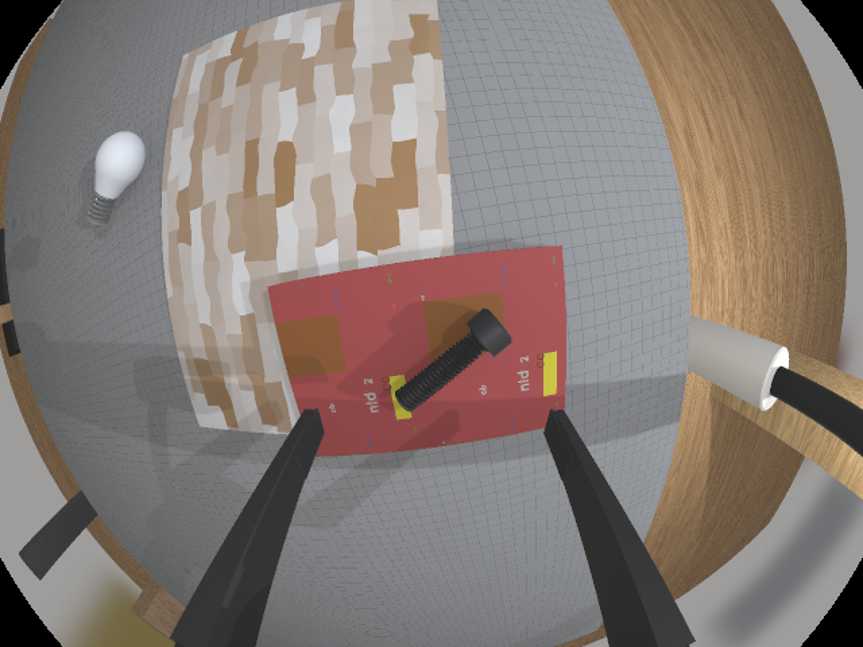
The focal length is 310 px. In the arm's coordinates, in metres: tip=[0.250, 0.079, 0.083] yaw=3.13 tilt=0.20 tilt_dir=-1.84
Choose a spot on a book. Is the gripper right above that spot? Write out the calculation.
Book: pixel (410, 325)
Spot straight below the gripper: (430, 390)
Gap right in the image ≈ -0.010 m
Gap up in the image ≈ 0.033 m
Image right, in the arm's axes = (cos(yaw), sin(yaw)) = (cos(3.13), sin(3.13)) = (-1.000, 0.012)
Image up, in the arm's axes = (-sin(yaw), cos(yaw)) = (-0.012, -1.000)
Move = gap right × image right + gap up × image up = -0.010 × (-1.000, 0.012) + 0.033 × (-0.012, -1.000) = (0.010, -0.033) m
Goal = tip + move = (0.250, 0.079) + (0.010, -0.033) = (0.260, 0.046) m
Length of the move = √(0.010² + (-0.033)²) = 0.034 m
Lined up (within 0.02 m)? 0.034 ≥ 0.02, so no
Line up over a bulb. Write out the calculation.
Bulb: pixel (123, 177)
Spot straight below the gripper: (430, 390)
Gap right in the image ≈ -0.236 m
Gap up in the image ≈ 0.154 m
Image right, in the arm's axes = (cos(yaw), sin(yaw)) = (cos(3.13), sin(3.13)) = (-1.000, 0.012)
Image up, in the arm's axes = (-sin(yaw), cos(yaw)) = (-0.012, -1.000)
Move = gap right × image right + gap up × image up = -0.236 × (-1.000, 0.012) + 0.154 × (-0.012, -1.000) = (0.234, -0.157) m
Goal = tip + move = (0.250, 0.079) + (0.234, -0.157) = (0.484, -0.078) m
Length of the move = √(0.234² + (-0.157)²) = 0.282 m
Lined up before the move (within 0.02 m)? 0.282 ≥ 0.02, so no
